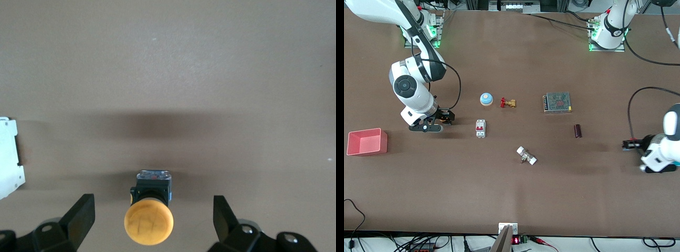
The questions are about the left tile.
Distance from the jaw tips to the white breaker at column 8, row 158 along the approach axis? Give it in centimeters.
5.0

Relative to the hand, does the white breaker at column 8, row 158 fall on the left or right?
left

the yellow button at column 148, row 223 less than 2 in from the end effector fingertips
Yep.

